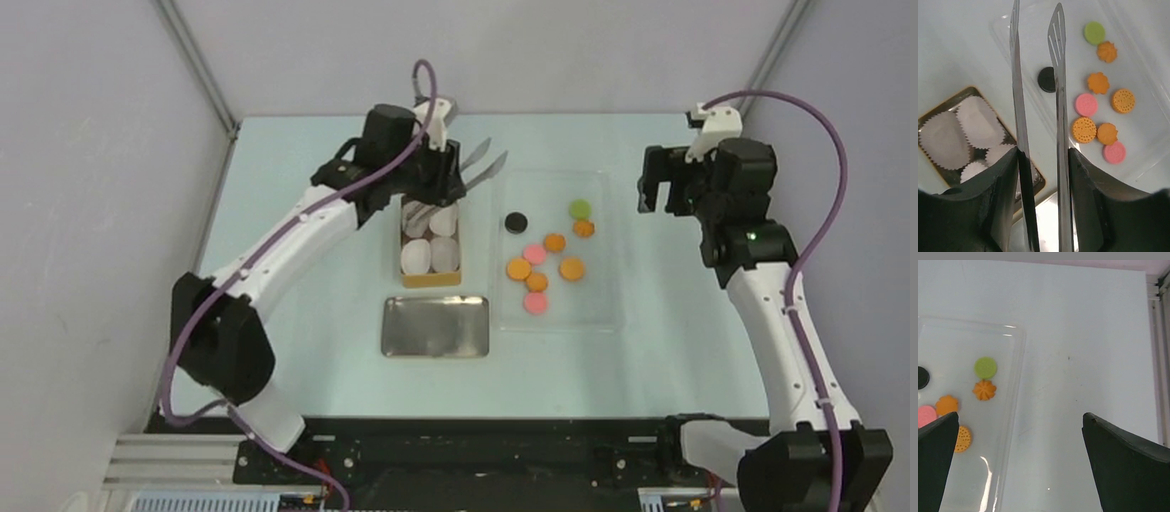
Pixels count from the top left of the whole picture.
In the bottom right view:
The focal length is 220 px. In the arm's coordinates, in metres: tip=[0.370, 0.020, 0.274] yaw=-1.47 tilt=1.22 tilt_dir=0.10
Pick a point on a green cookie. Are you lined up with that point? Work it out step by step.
Green cookie: pixel (985, 367)
Spot straight below the gripper: (1021, 447)
Offset right in the image: about -0.070 m
Offset up in the image: about 0.153 m
Image right, in the arm's axes = (cos(yaw), sin(yaw)) = (cos(-1.47), sin(-1.47)) = (0.101, -0.995)
Image up, in the arm's axes = (-sin(yaw), cos(yaw)) = (0.995, 0.101)
Move = offset right * image right + offset up * image up = -0.070 * (0.101, -0.995) + 0.153 * (0.995, 0.101) = (0.145, 0.085) m
Target = tip + move = (0.370, 0.020) + (0.145, 0.085) = (0.515, 0.105) m
Length of the move = sqrt(0.145^2 + 0.085^2) = 0.168 m
Lined up (within 0.02 m)? 0.168 >= 0.02, so no
